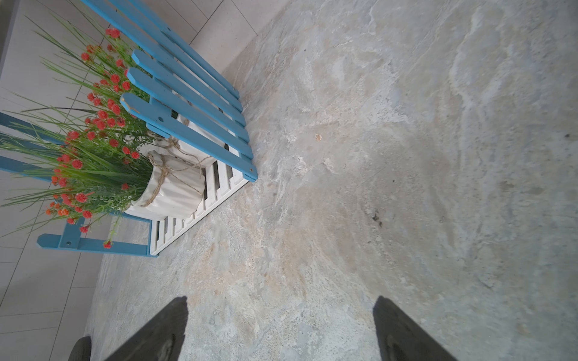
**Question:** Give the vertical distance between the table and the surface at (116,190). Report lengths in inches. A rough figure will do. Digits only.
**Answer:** 5

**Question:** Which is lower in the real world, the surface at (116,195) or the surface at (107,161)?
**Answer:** surface at (116,195)

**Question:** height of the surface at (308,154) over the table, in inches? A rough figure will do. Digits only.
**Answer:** 0

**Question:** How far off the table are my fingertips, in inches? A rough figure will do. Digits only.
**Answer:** 4

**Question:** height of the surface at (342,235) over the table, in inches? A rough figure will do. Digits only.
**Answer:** 0

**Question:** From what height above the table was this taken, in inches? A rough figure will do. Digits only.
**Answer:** 8

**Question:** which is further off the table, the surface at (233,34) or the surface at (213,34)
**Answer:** surface at (213,34)

